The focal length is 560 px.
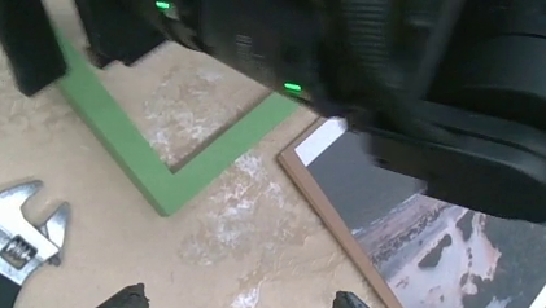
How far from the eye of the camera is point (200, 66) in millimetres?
418

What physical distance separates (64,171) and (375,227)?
25.2cm

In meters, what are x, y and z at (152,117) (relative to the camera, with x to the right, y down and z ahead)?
(-0.085, -0.025, 0.397)

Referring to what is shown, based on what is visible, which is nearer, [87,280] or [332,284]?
[87,280]

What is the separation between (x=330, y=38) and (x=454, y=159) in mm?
46

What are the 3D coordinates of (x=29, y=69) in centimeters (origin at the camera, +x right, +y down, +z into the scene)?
(-10.2, -3.5, 23.7)

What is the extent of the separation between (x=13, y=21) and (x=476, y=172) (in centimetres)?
18.1

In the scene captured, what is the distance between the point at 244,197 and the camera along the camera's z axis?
42.1cm

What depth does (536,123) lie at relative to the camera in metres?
0.137

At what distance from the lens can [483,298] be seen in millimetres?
519

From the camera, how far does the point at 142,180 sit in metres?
0.368

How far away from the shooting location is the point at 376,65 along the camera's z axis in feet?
0.467

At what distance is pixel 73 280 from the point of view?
35.5 centimetres

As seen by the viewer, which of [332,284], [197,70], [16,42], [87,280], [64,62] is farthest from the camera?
[332,284]

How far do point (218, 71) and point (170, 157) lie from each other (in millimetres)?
76

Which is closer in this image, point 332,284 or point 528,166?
point 528,166

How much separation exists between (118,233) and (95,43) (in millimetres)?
176

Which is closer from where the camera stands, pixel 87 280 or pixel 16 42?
pixel 16 42

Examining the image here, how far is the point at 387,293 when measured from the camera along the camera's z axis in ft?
1.532

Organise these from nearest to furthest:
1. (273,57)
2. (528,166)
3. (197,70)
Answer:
(528,166) < (273,57) < (197,70)

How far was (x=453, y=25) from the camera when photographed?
0.151 m

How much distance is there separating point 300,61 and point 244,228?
0.268 m

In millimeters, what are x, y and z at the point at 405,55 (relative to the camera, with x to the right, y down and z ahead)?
(33, -25, 144)
